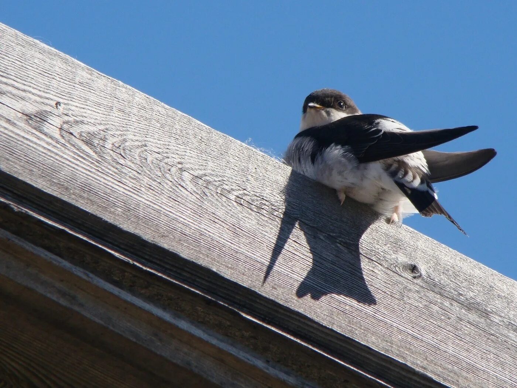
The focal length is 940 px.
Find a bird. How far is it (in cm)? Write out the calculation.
Pixel: (377, 156)
Opposite edges: (298, 133), (482, 166)
Span in pixels = sqrt((482 - 298)^2 + (166 - 133)^2) = 187 px
Real span: about 10.5 cm
Distance = focal length * real span / span in pixels = 940 * 10.5 / 187 = 52.8 cm
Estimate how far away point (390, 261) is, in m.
0.39
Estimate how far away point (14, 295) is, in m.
0.33
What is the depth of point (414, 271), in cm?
38.9
